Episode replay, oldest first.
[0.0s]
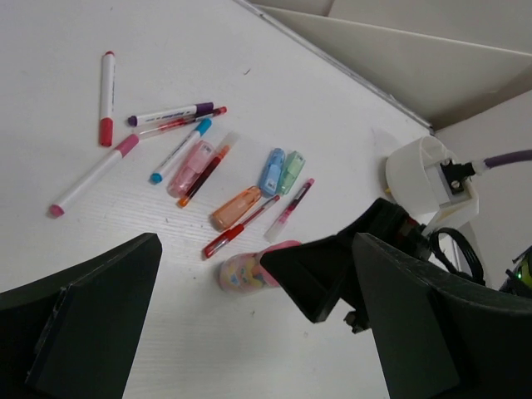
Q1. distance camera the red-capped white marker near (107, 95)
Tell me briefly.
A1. The camera is 14.3 inches from the red-capped white marker near (107, 95).

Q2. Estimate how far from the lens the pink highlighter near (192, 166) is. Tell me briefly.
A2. I'd estimate 15.7 inches.

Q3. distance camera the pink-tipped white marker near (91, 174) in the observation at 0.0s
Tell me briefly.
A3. 13.0 inches, roughly.

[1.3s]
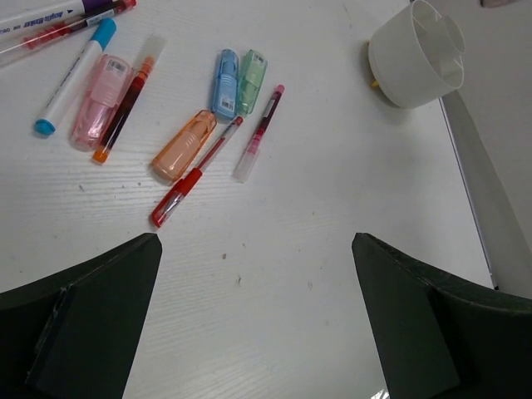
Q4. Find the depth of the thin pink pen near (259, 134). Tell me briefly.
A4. The depth is 13.9 inches.

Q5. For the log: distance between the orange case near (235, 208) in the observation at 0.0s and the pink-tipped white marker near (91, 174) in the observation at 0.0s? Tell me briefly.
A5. Best guess: 6.6 inches.

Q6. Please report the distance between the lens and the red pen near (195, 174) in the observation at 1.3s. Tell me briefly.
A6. The depth is 11.6 inches.

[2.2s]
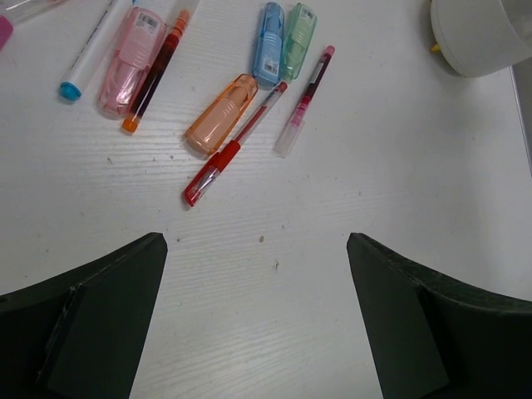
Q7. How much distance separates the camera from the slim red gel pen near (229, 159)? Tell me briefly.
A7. The camera is 10.3 inches from the slim red gel pen near (229, 159).

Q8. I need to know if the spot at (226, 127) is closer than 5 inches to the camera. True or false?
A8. False.

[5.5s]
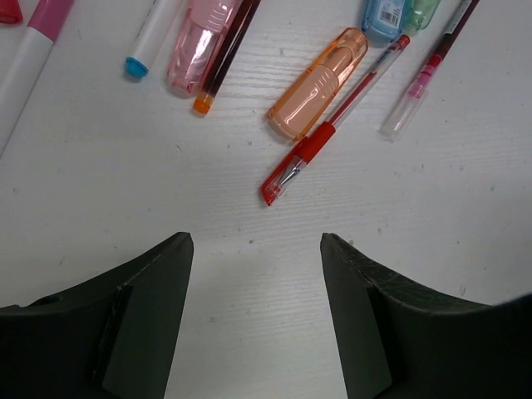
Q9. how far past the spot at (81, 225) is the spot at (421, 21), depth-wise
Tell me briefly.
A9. The spot at (421, 21) is farther by 1.4 inches.

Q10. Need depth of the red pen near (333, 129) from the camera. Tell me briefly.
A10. About 8.2 inches.

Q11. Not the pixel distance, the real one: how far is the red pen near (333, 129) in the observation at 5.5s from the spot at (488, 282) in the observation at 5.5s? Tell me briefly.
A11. It comes to 7.3 inches.

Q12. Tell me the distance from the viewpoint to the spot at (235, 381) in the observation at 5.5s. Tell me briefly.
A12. Roughly 8.5 inches.

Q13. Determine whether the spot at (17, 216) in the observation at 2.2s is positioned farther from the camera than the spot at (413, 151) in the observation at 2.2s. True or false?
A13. False.

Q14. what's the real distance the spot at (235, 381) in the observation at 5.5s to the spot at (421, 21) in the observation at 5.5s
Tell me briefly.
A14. Around 10.7 inches.

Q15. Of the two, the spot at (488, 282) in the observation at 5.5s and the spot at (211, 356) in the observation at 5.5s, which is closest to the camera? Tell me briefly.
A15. Should be the spot at (211, 356) in the observation at 5.5s.

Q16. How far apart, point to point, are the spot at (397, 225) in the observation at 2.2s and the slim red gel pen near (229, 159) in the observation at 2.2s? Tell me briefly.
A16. I'd say 8.5 inches.

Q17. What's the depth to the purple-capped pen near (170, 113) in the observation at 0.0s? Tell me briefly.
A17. Approximately 16.1 inches.

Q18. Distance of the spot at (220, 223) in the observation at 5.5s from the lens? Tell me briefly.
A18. Depth: 8.0 inches.

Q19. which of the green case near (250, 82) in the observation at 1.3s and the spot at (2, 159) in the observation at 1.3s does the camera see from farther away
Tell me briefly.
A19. That would be the green case near (250, 82) in the observation at 1.3s.

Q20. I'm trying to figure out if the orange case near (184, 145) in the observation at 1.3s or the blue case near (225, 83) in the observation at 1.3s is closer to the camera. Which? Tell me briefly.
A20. Should be the orange case.

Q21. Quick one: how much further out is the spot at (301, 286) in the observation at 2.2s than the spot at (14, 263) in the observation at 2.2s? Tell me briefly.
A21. Looks like 4.0 inches.

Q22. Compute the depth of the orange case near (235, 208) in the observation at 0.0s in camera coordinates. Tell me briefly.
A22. 16.4 inches, roughly.

